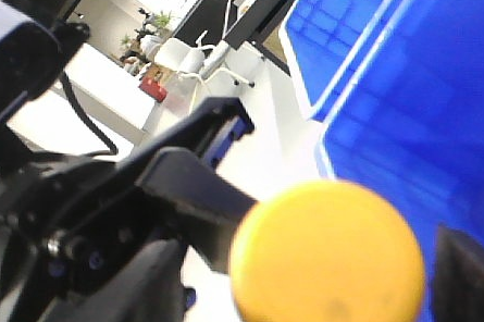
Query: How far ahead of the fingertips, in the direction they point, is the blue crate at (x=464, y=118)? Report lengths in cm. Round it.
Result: 35 centimeters
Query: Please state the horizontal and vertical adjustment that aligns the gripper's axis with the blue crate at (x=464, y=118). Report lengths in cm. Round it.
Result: 14 centimeters to the right, then 9 centimeters down
